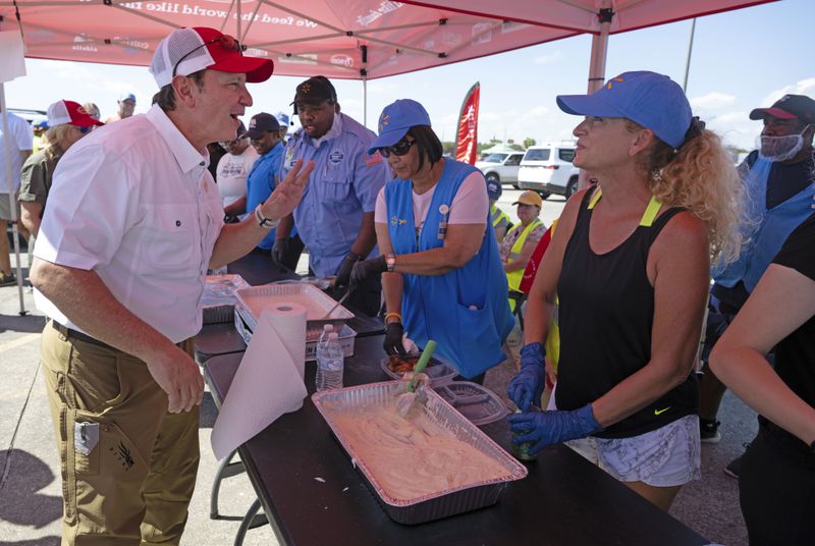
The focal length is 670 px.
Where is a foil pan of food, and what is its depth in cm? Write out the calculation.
Location: (418, 452)
Edges: (312, 397), (499, 493)
Apparent size = sqrt((499 - 312)**2 + (493 - 397)**2) = 210 px
Actual size ~ 45.7 cm
Distance = focal length * actual size / apparent size = 670 * 45.7 / 210 = 145.8 cm
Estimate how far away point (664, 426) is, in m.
1.600
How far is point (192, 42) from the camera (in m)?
1.674
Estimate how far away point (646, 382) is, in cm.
151.9
